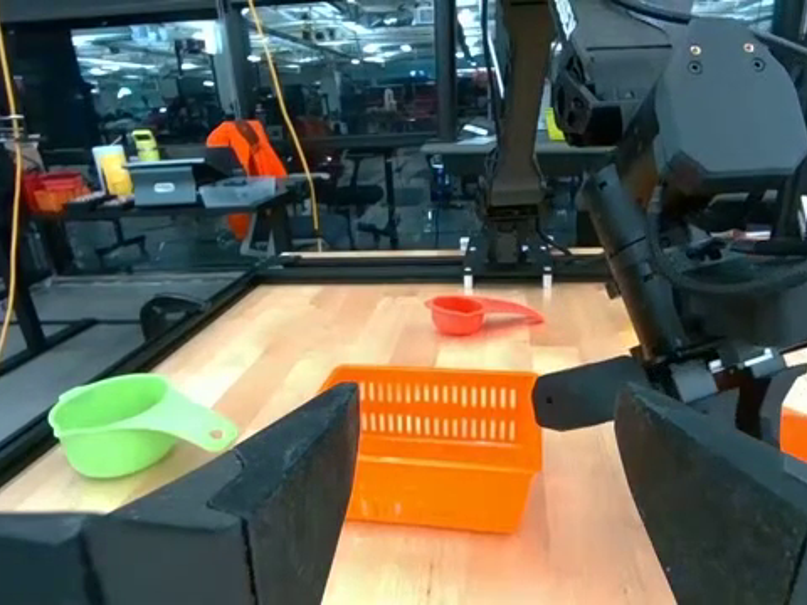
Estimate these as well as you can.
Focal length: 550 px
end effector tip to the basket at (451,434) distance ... 31 cm
